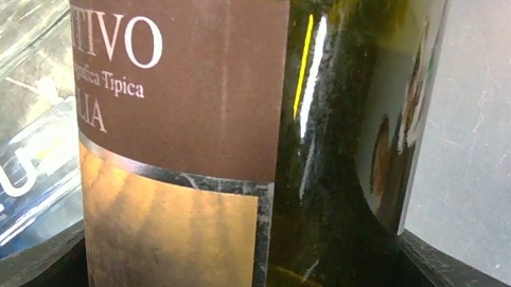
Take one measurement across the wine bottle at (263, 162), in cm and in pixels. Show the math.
Real span ≈ 6.3 cm
Edge pixels: (81, 162), (411, 162)
Span in pixels = 411 - 81 = 330 px
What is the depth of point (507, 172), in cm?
49.3
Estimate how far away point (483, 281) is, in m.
0.09
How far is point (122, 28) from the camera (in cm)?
6.7
